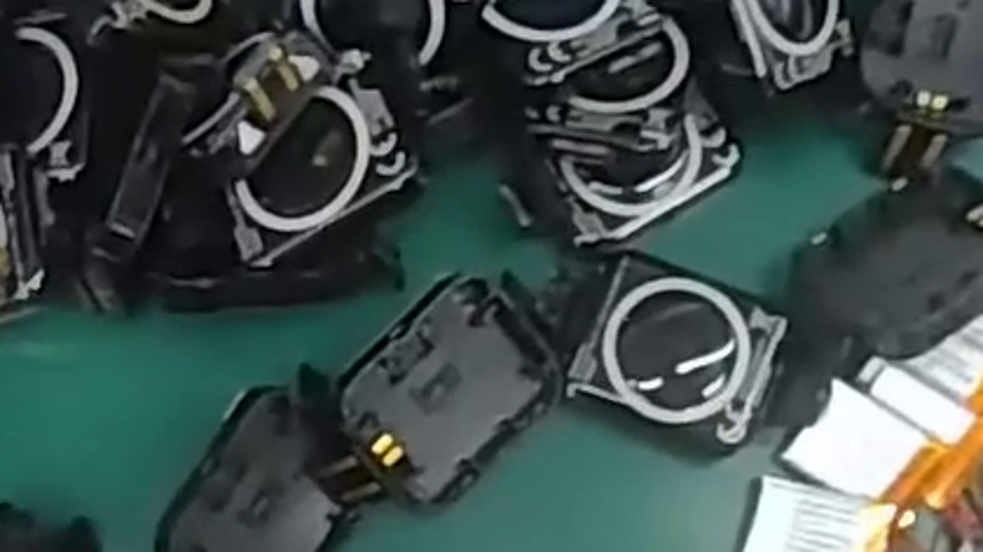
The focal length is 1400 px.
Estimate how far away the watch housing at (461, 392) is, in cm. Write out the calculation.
Endpoints: (363, 470), (527, 306)
True size ≈ 4.4 cm
Apparent size = √((527 - 363)² + (470 - 306)²) = 232 px
Depth = focal length · true size / apparent size = 1400 · 4.4 / 232 = 26.6 cm
